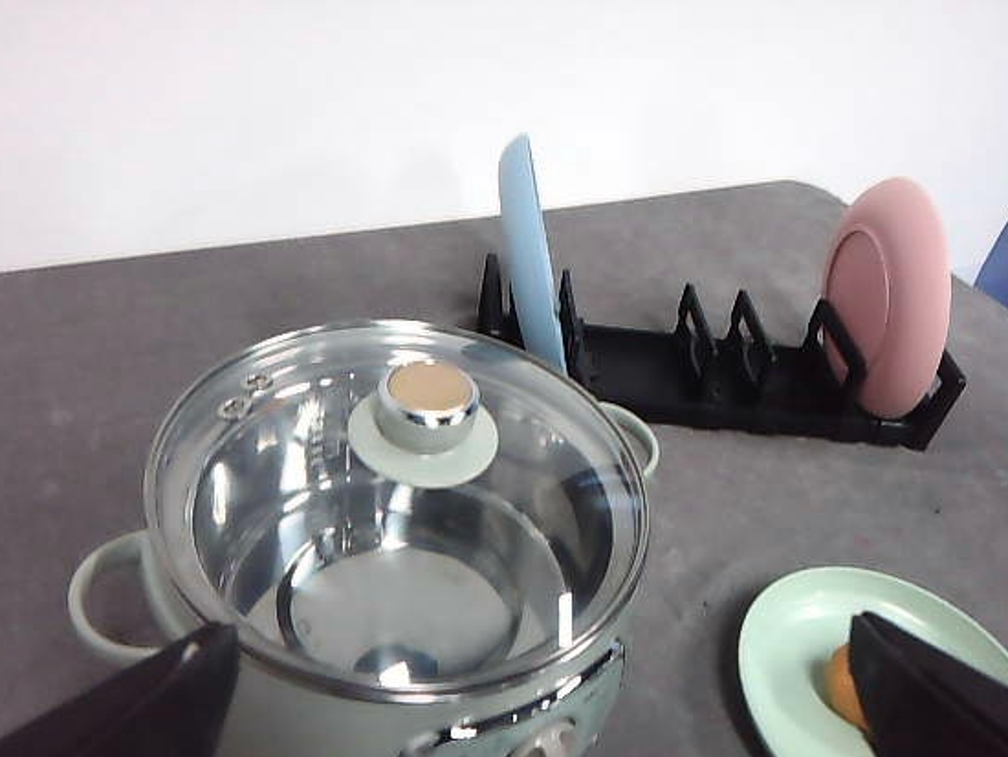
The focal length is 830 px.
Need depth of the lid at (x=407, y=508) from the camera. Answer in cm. Roughly 51.7 cm.
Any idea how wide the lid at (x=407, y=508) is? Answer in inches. Roughly 9.3 in.
